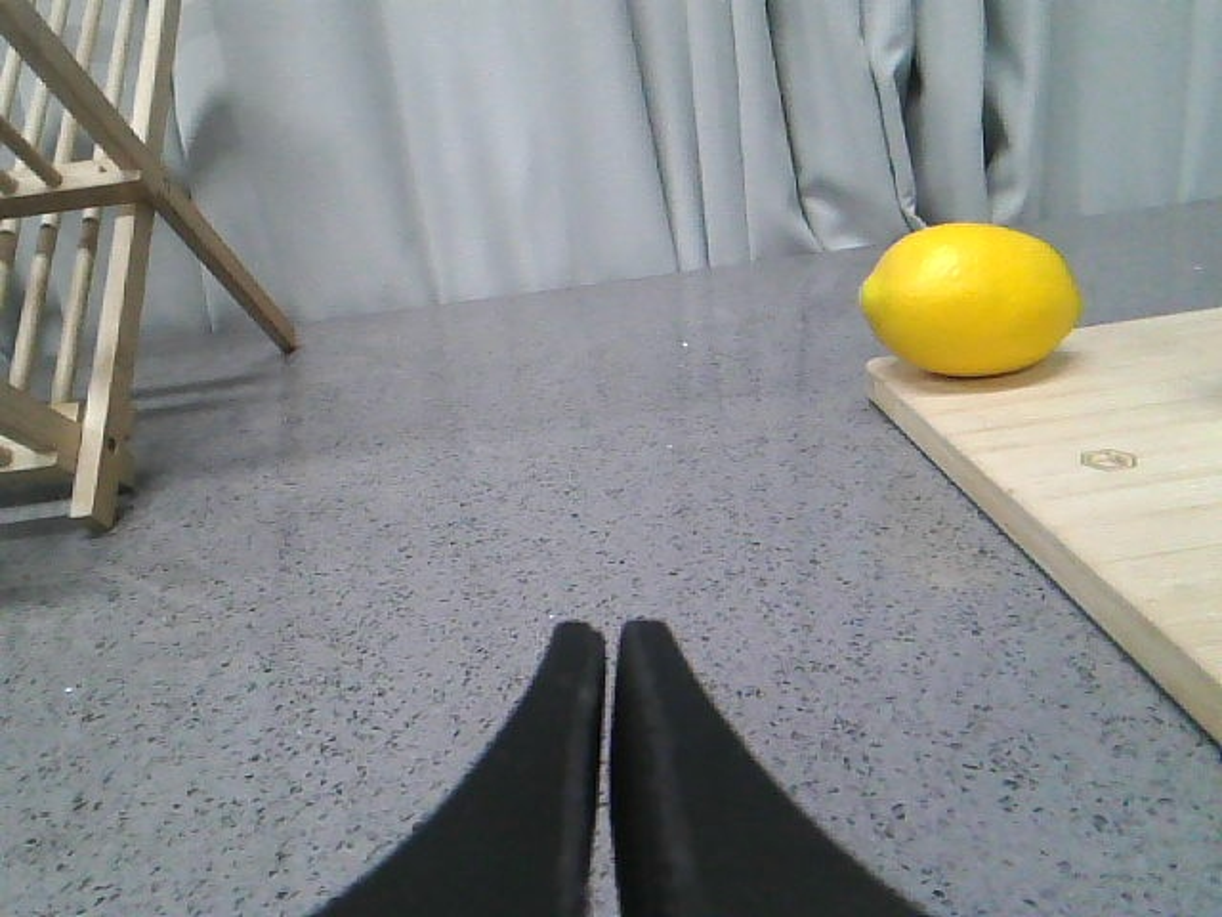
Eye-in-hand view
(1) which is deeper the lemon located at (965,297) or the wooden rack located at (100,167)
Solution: The wooden rack
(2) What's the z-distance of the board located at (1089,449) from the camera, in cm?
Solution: 33.1 centimeters
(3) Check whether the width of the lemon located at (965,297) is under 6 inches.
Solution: Yes
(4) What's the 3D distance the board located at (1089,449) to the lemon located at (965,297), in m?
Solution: 0.075 meters
